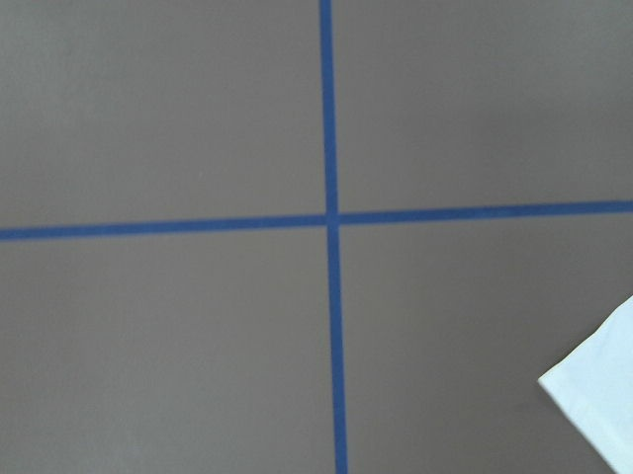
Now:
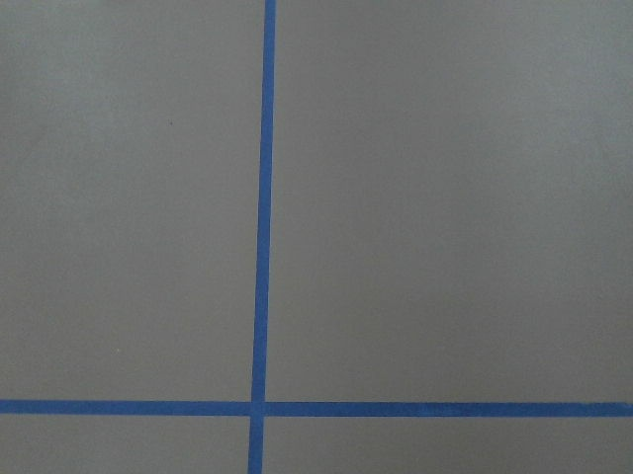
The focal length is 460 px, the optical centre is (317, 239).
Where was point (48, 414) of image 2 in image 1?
[146, 233]
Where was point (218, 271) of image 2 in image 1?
[285, 97]
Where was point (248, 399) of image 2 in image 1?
[324, 212]
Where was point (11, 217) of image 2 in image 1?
[76, 55]
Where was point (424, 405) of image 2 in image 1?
[482, 209]
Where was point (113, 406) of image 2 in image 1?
[203, 223]
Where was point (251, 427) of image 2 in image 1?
[328, 233]
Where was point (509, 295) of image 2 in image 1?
[562, 107]
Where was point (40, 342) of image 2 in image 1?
[127, 171]
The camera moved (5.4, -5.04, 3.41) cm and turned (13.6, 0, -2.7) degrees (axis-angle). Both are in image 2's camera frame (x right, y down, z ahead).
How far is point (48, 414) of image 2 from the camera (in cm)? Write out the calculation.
In image 1: (146, 233)
Lens distortion: small
Without the rotation = (146, 233) rotated by (-13.6, 0, 2.7) degrees = (140, 336)
Parallax in x = 140 - 48 = 92 px
Pixels from centre = 140 - 317 = -177 px
Depth = (focal length * move right - pixels from centre * move ahead) / parallax = (460 * 5.4 - (-177) * 3.41) / 92 = (2484 - (-603.57)) / 92 = 3087.57 / 92 = 33.6 cm
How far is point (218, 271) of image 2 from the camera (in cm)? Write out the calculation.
In image 1: (285, 97)
Lens distortion: small
Without the rotation = (285, 97) rotated by (-13.6, 0, 2.7) degrees = (290, 209)
Parallax in x = 290 - 218 = 72 px
Pixels from centre = 290 - 317 = -27 px
Depth = (focal length * move right - pixels from centre * move ahead) / parallax = (460 * 5.4 - (-27) * 3.41) / 72 = (2484 - (-92.07)) / 72 = 2576.07 / 72 = 35.8 cm
